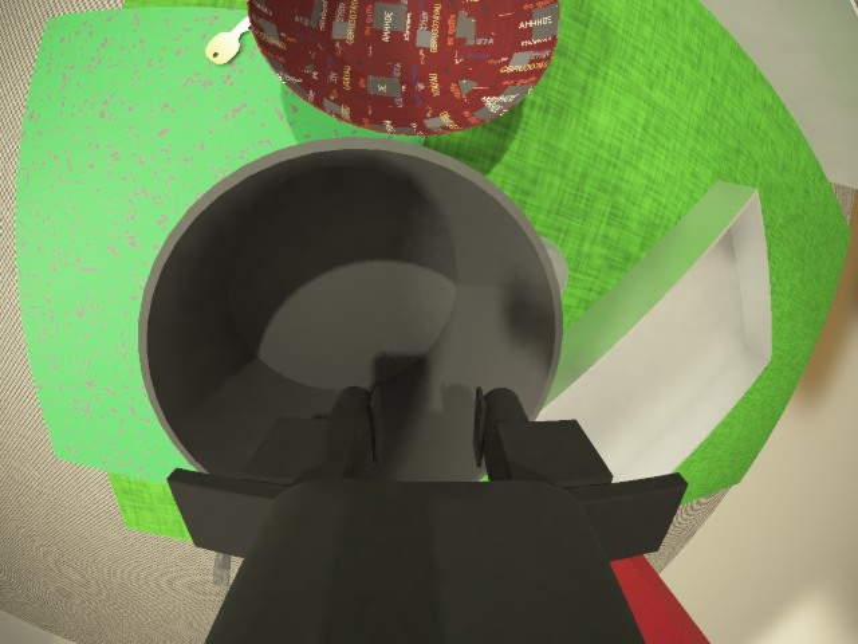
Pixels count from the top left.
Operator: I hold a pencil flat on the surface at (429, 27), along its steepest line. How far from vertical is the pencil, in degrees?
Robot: 90
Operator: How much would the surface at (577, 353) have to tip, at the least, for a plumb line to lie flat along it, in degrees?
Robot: 0
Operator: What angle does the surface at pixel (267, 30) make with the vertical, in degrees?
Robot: 23
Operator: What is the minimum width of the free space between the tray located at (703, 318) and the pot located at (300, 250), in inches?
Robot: 2.9
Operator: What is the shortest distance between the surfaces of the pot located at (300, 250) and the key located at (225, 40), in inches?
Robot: 3.5
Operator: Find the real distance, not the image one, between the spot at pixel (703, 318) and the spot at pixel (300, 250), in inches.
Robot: 17.5
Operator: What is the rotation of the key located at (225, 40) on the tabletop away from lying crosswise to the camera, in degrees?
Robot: 44
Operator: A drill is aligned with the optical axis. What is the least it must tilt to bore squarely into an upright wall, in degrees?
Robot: 62
